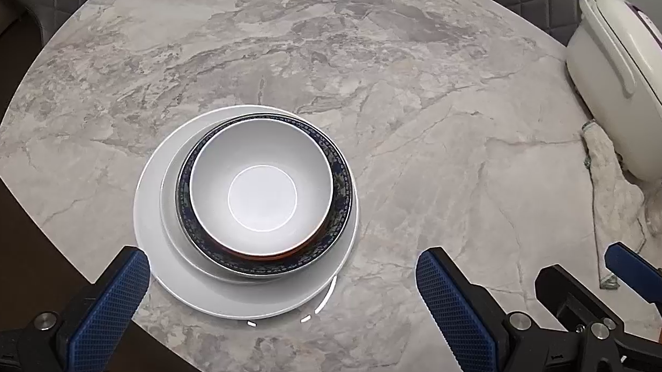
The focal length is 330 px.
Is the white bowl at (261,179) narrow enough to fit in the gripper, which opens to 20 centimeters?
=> yes
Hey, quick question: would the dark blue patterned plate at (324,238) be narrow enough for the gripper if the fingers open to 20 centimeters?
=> yes
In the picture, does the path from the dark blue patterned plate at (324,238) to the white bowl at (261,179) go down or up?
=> up
